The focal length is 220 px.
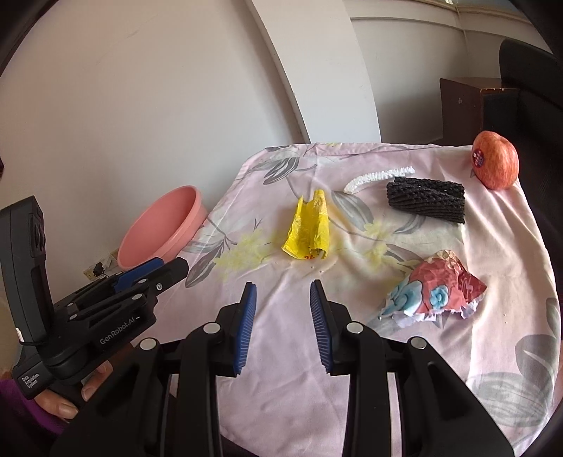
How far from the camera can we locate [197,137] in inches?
26.37

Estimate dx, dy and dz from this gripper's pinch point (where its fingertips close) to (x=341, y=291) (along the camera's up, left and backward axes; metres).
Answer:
(-0.021, -0.055, -0.064)

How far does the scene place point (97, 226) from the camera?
75.2 cm

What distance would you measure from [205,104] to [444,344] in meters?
0.806

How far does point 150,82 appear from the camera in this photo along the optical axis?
1.612ft

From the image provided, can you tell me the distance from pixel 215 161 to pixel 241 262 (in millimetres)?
594

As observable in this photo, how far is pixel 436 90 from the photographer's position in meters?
0.782

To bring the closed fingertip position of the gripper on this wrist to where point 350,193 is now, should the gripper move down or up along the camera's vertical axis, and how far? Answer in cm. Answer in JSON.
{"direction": "up", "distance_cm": 8.8}

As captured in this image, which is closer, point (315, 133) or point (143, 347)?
point (143, 347)

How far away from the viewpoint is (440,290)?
11.7 centimetres

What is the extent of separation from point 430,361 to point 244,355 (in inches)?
2.88

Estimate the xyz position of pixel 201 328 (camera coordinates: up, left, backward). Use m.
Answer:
(-0.039, 0.033, -0.077)

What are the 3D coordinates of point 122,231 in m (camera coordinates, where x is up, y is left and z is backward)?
(-0.001, 0.743, -0.810)

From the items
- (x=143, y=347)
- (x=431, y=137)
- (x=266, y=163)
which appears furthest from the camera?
(x=431, y=137)

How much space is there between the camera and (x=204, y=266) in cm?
28.3

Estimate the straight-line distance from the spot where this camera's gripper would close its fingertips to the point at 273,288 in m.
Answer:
0.097

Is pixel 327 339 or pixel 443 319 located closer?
pixel 327 339

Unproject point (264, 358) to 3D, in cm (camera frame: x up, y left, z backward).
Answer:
(-11.4, 1.6, -16.9)

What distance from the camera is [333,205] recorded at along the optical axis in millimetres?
277

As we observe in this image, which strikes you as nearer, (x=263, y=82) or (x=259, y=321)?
(x=259, y=321)

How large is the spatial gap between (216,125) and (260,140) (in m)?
0.170

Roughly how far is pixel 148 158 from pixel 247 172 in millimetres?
504

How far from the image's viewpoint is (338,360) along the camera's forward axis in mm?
65

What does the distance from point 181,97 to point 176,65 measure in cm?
12.0

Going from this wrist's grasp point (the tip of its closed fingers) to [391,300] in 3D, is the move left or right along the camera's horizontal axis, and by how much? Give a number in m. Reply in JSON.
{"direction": "right", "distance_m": 0.083}

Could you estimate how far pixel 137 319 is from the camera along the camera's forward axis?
0.091 meters

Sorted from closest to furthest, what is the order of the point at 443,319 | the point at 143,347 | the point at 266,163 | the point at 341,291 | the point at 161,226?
1. the point at 143,347
2. the point at 443,319
3. the point at 341,291
4. the point at 266,163
5. the point at 161,226
